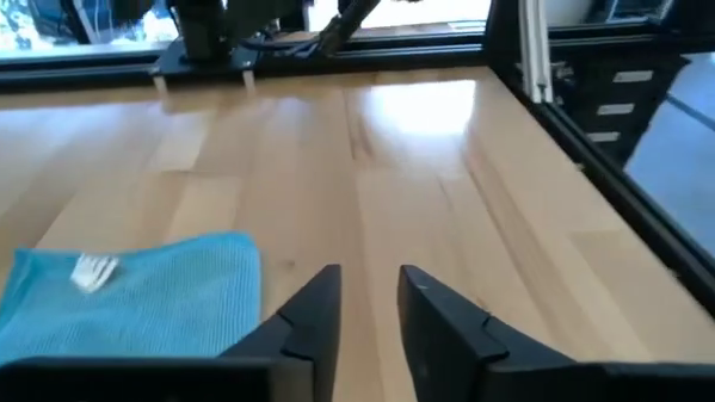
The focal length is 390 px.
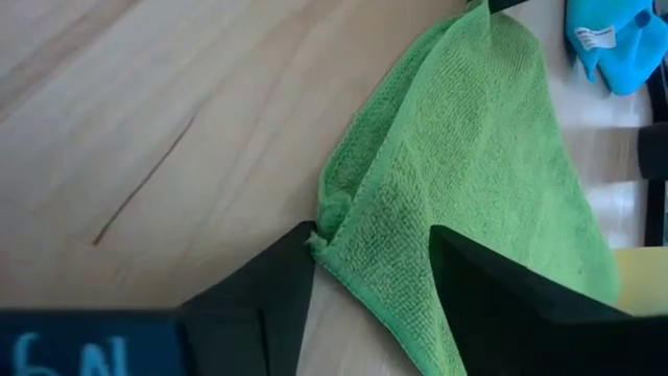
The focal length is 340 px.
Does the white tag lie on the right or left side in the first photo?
left
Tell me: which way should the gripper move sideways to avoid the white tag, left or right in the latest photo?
left
